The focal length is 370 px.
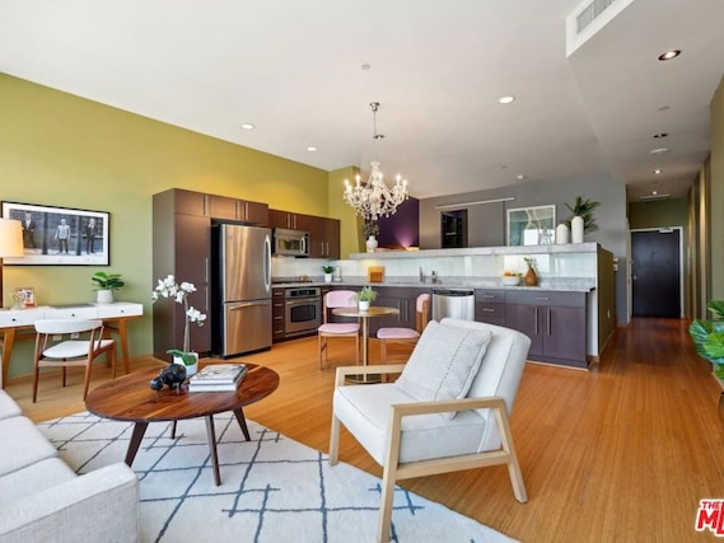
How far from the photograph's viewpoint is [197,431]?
2.49m

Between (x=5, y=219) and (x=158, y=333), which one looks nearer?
(x=5, y=219)

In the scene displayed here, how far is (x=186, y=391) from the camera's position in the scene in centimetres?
203

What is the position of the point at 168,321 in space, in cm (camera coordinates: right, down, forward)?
(-228, 58, 428)

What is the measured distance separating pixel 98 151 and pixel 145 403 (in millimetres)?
3593

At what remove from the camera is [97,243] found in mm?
4075

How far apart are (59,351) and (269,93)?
125 inches

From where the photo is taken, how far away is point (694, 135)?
15.1 ft

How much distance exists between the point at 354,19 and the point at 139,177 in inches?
126

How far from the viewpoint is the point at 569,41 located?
9.29 feet

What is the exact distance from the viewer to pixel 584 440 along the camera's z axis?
97.0 inches

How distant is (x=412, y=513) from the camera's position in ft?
5.55

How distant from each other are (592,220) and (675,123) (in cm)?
349

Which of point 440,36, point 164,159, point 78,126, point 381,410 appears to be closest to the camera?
point 381,410

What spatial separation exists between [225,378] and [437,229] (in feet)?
25.8

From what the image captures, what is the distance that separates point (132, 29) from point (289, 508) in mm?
3577

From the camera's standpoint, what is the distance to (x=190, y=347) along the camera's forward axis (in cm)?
436

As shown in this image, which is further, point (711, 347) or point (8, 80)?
point (8, 80)

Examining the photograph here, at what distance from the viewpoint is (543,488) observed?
1906 mm

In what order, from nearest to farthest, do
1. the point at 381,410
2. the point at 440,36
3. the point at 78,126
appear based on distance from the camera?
the point at 381,410, the point at 440,36, the point at 78,126

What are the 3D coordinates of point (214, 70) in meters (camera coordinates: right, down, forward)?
(-1.42, -1.92, 3.50)

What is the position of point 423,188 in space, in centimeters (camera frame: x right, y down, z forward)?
(136, -187, 841)

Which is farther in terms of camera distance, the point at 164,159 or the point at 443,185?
the point at 443,185
